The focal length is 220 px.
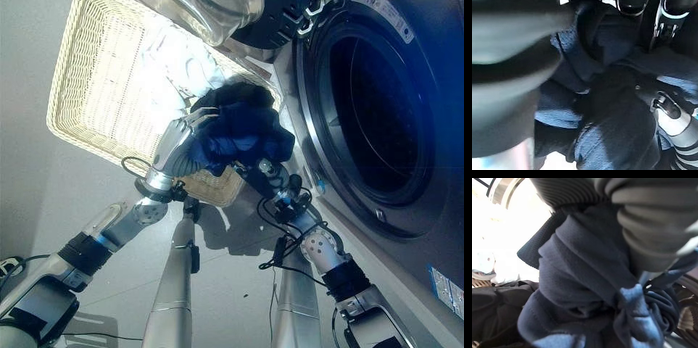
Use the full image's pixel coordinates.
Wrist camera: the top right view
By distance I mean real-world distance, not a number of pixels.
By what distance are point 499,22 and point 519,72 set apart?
0.051ft

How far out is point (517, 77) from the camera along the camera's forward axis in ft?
0.220

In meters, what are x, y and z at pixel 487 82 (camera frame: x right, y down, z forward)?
(-0.026, 0.000, 0.063)

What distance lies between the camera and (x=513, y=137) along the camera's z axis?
8.1cm

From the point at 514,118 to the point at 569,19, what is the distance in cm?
3.7

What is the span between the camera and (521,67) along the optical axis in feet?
0.224

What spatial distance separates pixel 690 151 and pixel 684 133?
20mm

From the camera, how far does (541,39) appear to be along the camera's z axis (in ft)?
0.235

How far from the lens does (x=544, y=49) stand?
74 millimetres

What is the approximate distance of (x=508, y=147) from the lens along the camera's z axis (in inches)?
3.22

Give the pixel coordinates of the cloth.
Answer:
(620,125)

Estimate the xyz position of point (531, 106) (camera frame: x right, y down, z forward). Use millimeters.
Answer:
(-19, 8, 82)

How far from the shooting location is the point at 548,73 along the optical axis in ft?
0.246

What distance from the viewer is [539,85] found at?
0.262 feet
